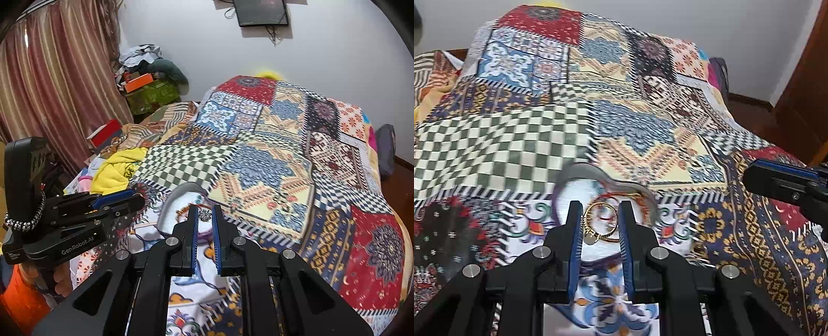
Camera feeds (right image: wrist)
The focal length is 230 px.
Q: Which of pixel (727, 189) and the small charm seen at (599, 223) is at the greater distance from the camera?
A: pixel (727, 189)
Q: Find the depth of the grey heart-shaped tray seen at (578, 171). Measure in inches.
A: 8.7 inches
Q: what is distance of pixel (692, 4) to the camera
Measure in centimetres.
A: 114.1 centimetres
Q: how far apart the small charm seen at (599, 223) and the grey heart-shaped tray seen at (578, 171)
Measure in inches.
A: 2.2 inches
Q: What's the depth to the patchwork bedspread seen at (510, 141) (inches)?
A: 9.0 inches
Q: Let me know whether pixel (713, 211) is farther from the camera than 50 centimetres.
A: no
